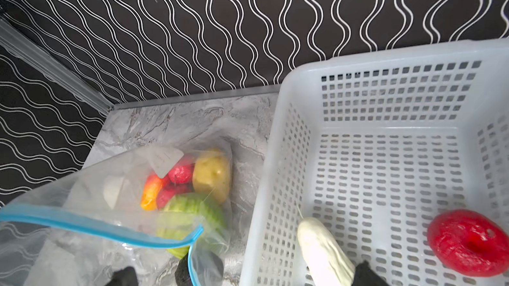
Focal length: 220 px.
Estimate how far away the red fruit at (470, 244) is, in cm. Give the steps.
Actual span ≈ 5.5 cm
Opposite edges: (457, 271), (484, 217)
Span in pixels = √((484 - 457)² + (271 - 217)²) = 60 px
Distance from the camera = focal length · actual span / span in pixels = 220 · 5.5 / 60 = 20.2 cm
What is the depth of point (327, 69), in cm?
28.9
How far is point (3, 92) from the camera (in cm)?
50.9
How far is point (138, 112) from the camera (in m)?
0.601
